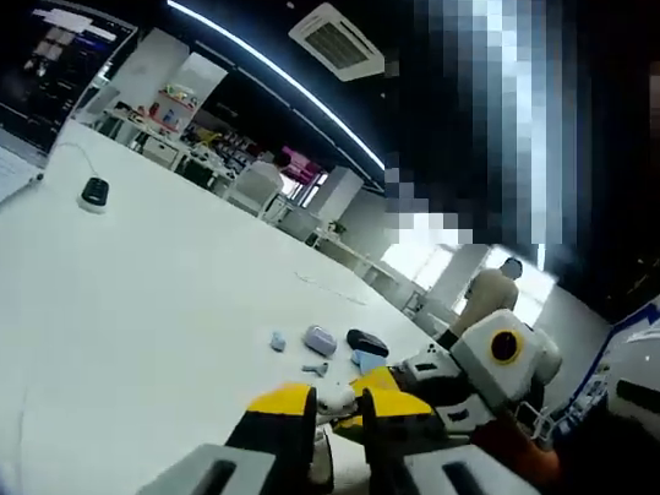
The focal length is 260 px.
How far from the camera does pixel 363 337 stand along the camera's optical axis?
1.428 feet

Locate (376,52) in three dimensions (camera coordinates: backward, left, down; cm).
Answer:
(-179.6, -39.5, -176.5)

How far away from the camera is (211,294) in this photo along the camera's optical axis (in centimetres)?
30.4

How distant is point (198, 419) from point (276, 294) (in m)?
0.326

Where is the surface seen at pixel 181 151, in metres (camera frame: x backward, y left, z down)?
(-2.537, 1.751, -1.161)

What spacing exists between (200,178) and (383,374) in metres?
3.873

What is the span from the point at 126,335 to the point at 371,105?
11.744 feet

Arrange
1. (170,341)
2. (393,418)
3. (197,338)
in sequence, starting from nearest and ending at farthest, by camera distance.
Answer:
(393,418) < (170,341) < (197,338)

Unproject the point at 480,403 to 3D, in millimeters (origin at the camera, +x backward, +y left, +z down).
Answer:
(-145, -115, 118)

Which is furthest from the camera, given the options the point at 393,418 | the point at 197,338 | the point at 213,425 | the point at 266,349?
the point at 266,349

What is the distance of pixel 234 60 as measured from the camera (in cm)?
349.8

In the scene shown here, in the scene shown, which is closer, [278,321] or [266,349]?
[266,349]

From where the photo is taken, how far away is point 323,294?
65.2 centimetres

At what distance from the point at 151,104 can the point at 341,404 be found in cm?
409.4

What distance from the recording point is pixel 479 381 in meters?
0.157

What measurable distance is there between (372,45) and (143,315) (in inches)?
97.15

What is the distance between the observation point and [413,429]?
0.207 feet

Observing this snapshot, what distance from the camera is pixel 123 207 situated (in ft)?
1.076

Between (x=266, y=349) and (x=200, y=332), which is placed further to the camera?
(x=266, y=349)

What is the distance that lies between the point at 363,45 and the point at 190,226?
2293mm

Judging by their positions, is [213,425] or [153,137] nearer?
[213,425]

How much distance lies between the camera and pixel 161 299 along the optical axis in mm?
222

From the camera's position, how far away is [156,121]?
2667 millimetres
